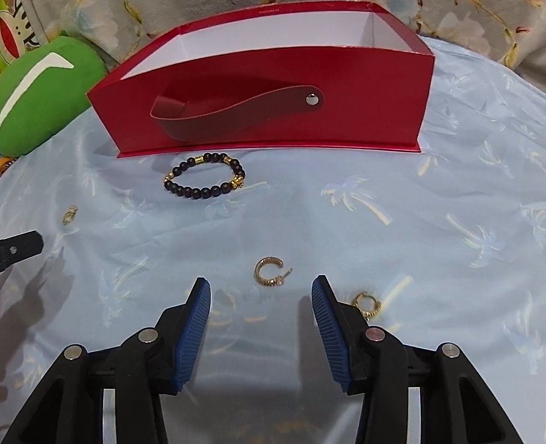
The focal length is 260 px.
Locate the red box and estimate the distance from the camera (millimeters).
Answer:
(367, 102), 183 millimeters

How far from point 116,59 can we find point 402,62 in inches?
24.88

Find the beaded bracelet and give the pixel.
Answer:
(204,175)

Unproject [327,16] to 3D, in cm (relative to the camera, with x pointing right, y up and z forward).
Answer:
(8.4, 30.3, 30.1)

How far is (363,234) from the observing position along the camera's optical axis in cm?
15.9

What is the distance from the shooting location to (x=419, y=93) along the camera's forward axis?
0.17m

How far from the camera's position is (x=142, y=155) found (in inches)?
10.16

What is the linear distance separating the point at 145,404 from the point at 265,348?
81 millimetres

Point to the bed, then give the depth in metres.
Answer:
(474, 196), 0.166 metres

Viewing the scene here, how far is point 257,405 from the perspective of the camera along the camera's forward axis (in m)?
0.10

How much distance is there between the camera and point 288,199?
186 millimetres

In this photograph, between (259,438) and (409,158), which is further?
(409,158)

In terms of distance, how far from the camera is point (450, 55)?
0.29 m

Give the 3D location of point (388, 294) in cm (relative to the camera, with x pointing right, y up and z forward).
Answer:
(6.3, -4.0, 13.1)

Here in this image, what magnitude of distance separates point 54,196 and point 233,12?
36.6cm

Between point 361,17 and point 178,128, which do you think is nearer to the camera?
point 178,128

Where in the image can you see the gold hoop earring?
[270,271]

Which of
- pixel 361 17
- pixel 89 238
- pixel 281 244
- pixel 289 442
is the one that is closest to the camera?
pixel 289 442

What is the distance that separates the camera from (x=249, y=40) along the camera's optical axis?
35.2cm

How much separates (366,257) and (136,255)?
15.3cm

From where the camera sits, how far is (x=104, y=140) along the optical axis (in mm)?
303
